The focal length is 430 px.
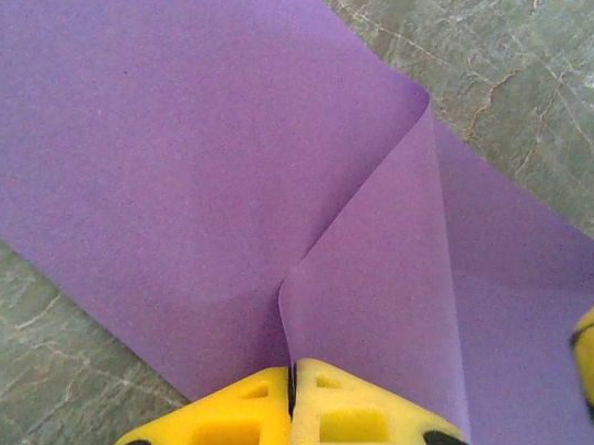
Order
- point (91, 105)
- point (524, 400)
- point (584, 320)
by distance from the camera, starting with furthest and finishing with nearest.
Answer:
point (524, 400)
point (91, 105)
point (584, 320)

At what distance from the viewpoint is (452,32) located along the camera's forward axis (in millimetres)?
127

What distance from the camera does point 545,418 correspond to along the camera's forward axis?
0.113m

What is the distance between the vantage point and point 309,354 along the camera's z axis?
0.318 feet

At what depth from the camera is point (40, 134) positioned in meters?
0.087

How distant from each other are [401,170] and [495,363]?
56mm

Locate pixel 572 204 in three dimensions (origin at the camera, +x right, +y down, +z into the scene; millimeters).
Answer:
(84, -5, 130)

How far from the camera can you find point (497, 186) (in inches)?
4.78

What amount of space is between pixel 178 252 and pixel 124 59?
0.045m

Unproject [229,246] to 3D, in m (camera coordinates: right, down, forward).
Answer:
(-0.015, 0.005, 0.096)

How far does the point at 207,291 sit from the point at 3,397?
4.2 cm

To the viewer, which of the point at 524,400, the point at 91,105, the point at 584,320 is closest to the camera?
the point at 584,320

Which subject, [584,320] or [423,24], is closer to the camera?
[584,320]

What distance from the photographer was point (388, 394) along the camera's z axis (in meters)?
0.075

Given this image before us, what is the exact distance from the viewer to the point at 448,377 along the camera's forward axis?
107 millimetres

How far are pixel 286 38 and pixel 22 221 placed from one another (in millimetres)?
73

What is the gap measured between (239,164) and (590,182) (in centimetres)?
11.0

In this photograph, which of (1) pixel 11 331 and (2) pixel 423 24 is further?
(2) pixel 423 24

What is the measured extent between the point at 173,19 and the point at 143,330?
0.071 m

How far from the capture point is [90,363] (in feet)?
0.276

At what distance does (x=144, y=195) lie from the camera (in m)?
0.092

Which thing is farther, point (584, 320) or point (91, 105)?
point (91, 105)

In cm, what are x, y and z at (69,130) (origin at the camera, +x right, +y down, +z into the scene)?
(-4.7, -1.9, 8.9)
